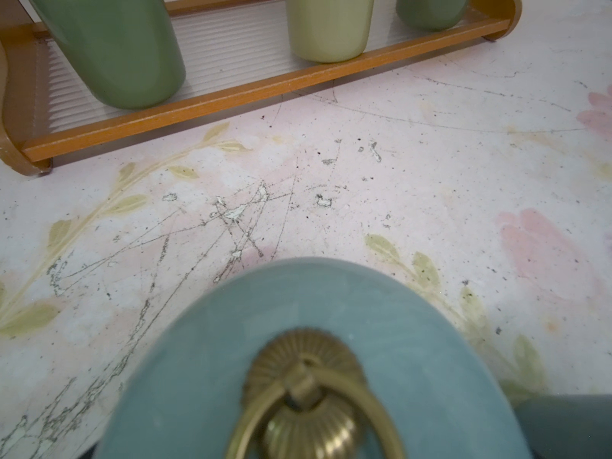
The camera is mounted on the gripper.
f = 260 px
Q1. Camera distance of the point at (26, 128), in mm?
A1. Approx. 182 mm.

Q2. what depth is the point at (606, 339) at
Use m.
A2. Approx. 0.149 m.

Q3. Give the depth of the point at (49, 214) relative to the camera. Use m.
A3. Approx. 0.177 m.

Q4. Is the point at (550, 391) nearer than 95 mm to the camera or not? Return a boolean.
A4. False

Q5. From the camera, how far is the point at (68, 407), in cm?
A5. Approx. 12.7 cm.

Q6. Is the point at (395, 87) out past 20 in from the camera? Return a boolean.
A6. False

